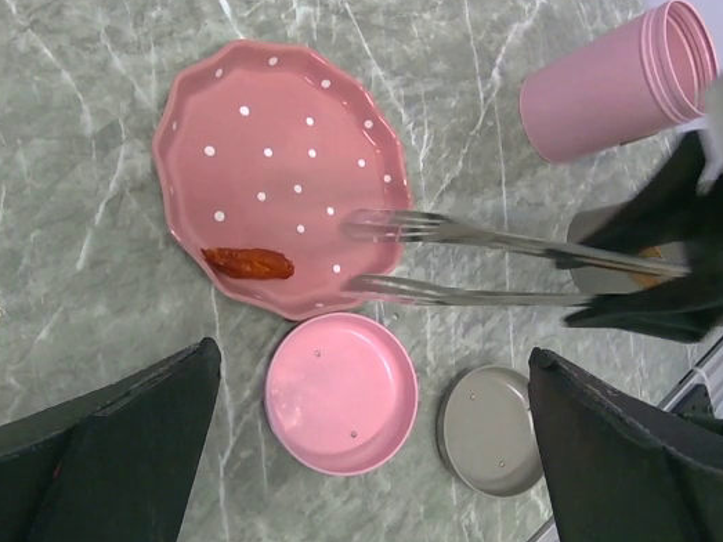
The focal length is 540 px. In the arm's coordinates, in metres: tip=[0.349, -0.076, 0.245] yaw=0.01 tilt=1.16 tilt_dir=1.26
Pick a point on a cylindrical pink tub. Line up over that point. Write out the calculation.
Cylindrical pink tub: pixel (617, 83)
Where the gripper would land: (165, 373)
Gap right in the picture ≈ 0.341 m
Gap up in the picture ≈ 0.266 m
Picture right, in the arm's axes = (cos(yaw), sin(yaw)) = (cos(0.01), sin(0.01)) = (1.000, 0.010)
Picture up, in the arm's axes = (-sin(yaw), cos(yaw)) = (-0.010, 1.000)
Move = gap right × picture right + gap up × picture up = 0.341 × (1.000, 0.010) + 0.266 × (-0.010, 1.000) = (0.338, 0.269) m
Target = tip + move = (0.349, -0.076) + (0.338, 0.269) = (0.687, 0.193) m
Length of the move = √(0.338² + 0.269²) = 0.432 m
Lined up already (within 0.02 m)? 0.432 ≥ 0.02, so no
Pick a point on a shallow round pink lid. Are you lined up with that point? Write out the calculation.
Shallow round pink lid: pixel (340, 391)
Where the gripper would land: (165, 373)
Gap right in the picture ≈ 0.122 m
Gap up in the picture ≈ -0.010 m
Picture right, in the arm's axes = (cos(yaw), sin(yaw)) = (cos(0.01), sin(0.01)) = (1.000, 0.010)
Picture up, in the arm's axes = (-sin(yaw), cos(yaw)) = (-0.010, 1.000)
Move = gap right × picture right + gap up × picture up = 0.122 × (1.000, 0.010) + (-0.010) × (-0.010, 1.000) = (0.122, -0.009) m
Target = tip + move = (0.349, -0.076) + (0.122, -0.009) = (0.471, -0.085) m
Length of the move = √(0.122² + (-0.009)²) = 0.122 m
Lined up (within 0.02 m)? 0.122 ≥ 0.02, so no
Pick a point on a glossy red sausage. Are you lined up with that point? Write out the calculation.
Glossy red sausage: pixel (248, 262)
Where the gripper would land: (165, 373)
Gap right in the picture ≈ 0.040 m
Gap up in the picture ≈ 0.073 m
Picture right, in the arm's axes = (cos(yaw), sin(yaw)) = (cos(0.01), sin(0.01)) = (1.000, 0.010)
Picture up, in the arm's axes = (-sin(yaw), cos(yaw)) = (-0.010, 1.000)
Move = gap right × picture right + gap up × picture up = 0.040 × (1.000, 0.010) + 0.073 × (-0.010, 1.000) = (0.039, 0.073) m
Target = tip + move = (0.349, -0.076) + (0.039, 0.073) = (0.388, -0.003) m
Length of the move = √(0.039² + 0.073²) = 0.083 m
Lined up (within 0.02 m)? 0.083 ≥ 0.02, so no
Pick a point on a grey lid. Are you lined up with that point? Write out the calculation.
Grey lid: pixel (492, 430)
Where the gripper would land: (165, 373)
Gap right in the picture ≈ 0.282 m
Gap up in the picture ≈ -0.044 m
Picture right, in the arm's axes = (cos(yaw), sin(yaw)) = (cos(0.01), sin(0.01)) = (1.000, 0.010)
Picture up, in the arm's axes = (-sin(yaw), cos(yaw)) = (-0.010, 1.000)
Move = gap right × picture right + gap up × picture up = 0.282 × (1.000, 0.010) + (-0.044) × (-0.010, 1.000) = (0.282, -0.041) m
Target = tip + move = (0.349, -0.076) + (0.282, -0.041) = (0.631, -0.117) m
Length of the move = √(0.282² + (-0.041)²) = 0.285 m
Lined up (within 0.02 m)? 0.285 ≥ 0.02, so no
